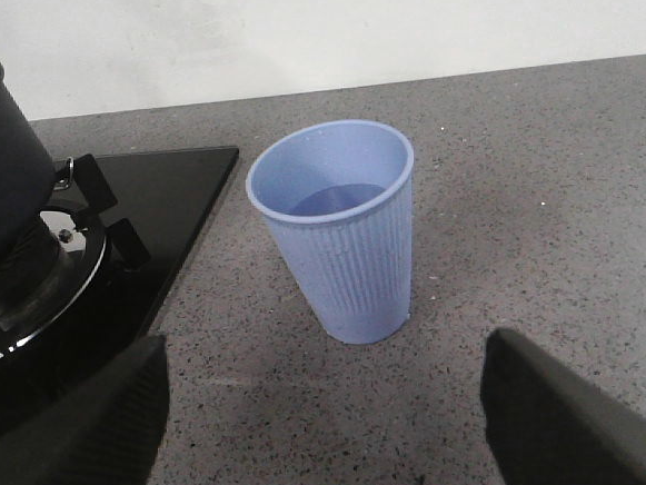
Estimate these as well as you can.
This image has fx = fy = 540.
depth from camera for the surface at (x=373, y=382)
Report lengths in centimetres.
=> 29.4 centimetres.
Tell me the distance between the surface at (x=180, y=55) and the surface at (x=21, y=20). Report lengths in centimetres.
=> 16.3 centimetres.
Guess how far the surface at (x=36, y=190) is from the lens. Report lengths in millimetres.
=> 366 millimetres.
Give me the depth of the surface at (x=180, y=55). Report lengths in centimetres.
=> 55.5 centimetres.
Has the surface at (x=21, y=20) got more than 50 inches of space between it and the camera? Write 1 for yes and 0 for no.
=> 0
